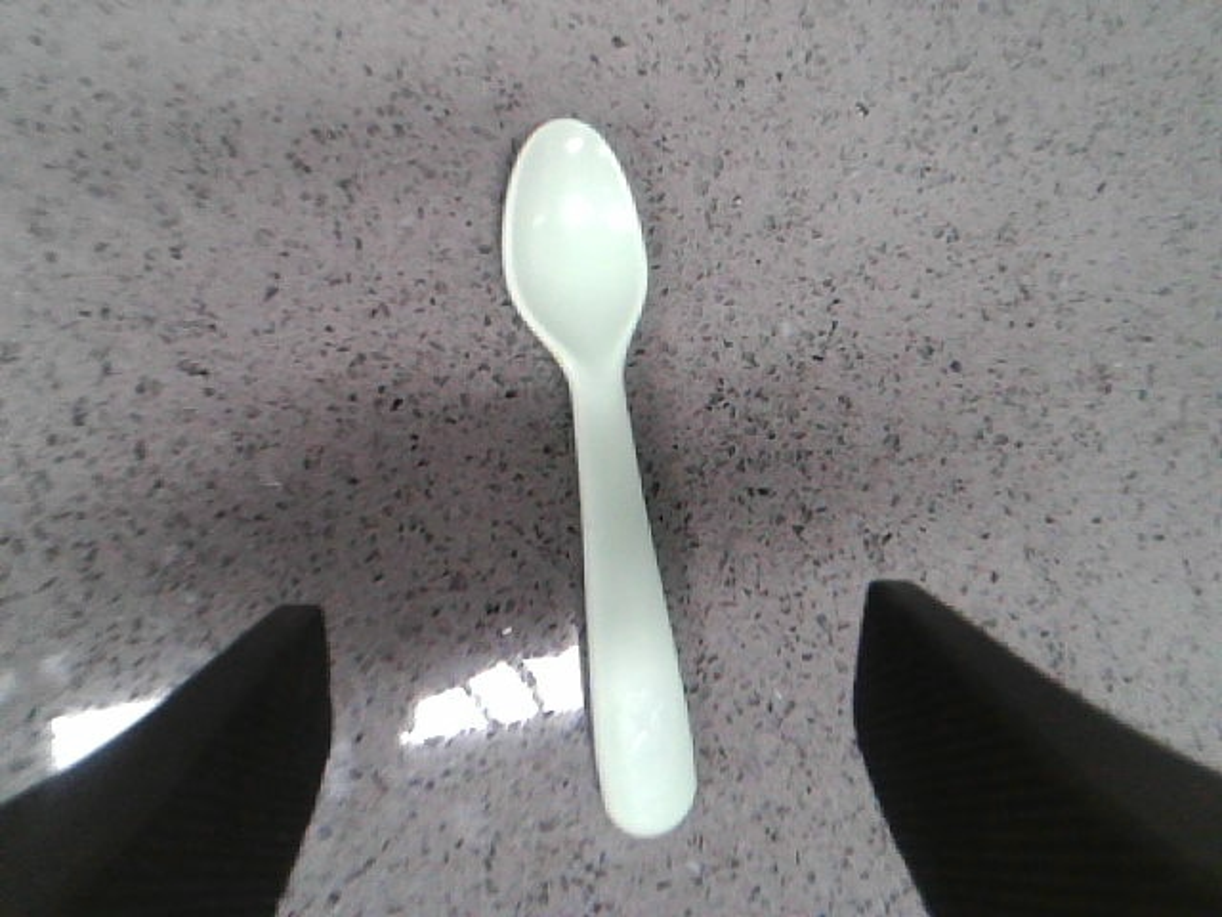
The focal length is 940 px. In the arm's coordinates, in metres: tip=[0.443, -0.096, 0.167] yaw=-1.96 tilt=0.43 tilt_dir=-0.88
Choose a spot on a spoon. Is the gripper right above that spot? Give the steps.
Spoon: pixel (569, 234)
Going straight down, the gripper lands at: (488, 556)
Error right in the image ≈ 0.016 m
Error up in the image ≈ 0.072 m
Image right, in the arm's axes = (cos(yaw), sin(yaw)) = (cos(-1.96), sin(-1.96)) = (-0.379, -0.925)
Image up, in the arm's axes = (-sin(yaw), cos(yaw)) = (0.925, -0.379)
Move = error right * image right + error up * image up = 0.016 * (-0.379, -0.925) + 0.072 * (0.925, -0.379) = (0.061, -0.042) m
New position = tip + move = (0.443, -0.096) + (0.061, -0.042) = (0.504, -0.138) m
Distance to move = sqrt(0.061^2 + (-0.042)^2) = 0.074 m
Lined up (within 0.02 m)? 0.074 >= 0.02, so no
